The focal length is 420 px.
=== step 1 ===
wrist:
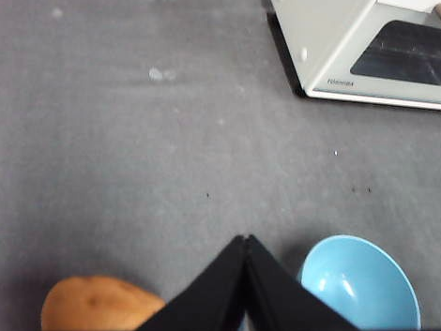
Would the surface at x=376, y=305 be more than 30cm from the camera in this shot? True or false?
True
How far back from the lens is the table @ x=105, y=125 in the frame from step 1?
45.1cm
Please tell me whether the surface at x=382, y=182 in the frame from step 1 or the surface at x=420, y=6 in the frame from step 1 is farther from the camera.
The surface at x=382, y=182 in the frame from step 1
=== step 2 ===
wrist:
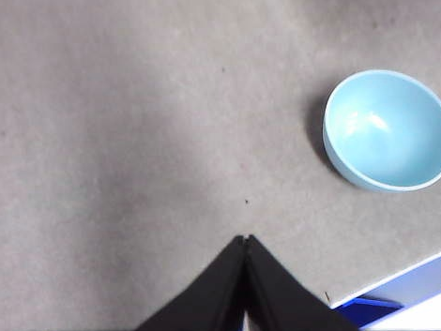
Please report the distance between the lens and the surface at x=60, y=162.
39.6cm
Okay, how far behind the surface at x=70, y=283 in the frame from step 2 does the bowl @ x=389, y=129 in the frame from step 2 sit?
6.3cm
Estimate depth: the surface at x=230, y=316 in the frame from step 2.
9.6cm
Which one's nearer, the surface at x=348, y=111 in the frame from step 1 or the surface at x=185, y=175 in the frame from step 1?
The surface at x=185, y=175 in the frame from step 1
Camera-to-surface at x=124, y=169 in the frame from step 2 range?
39.7cm
